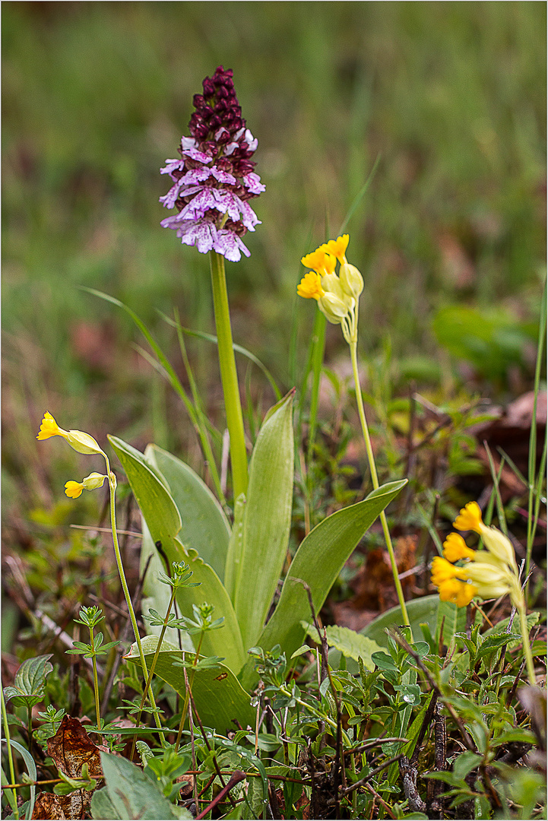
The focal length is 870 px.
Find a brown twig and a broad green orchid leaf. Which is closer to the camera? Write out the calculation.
Brown twig: at (435, 688), depth ≈ 28.8 cm
Broad green orchid leaf: at (267, 518), depth ≈ 35.7 cm
Depths: 28.8 < 35.7
Closer to the camera: brown twig
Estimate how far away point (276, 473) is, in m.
0.355
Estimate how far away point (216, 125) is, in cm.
33.1
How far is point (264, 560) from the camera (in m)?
0.359
